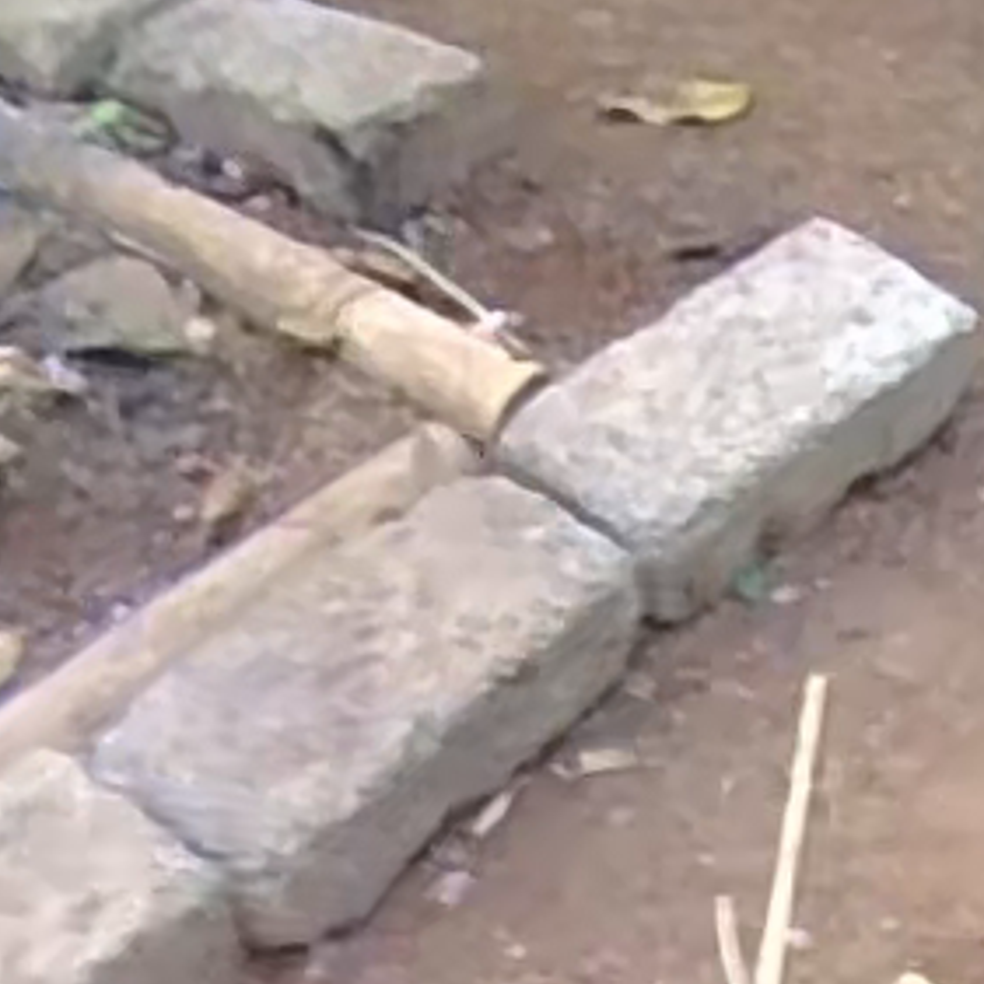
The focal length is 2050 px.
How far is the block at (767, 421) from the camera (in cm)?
92.9
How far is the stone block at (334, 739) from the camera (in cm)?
81.6
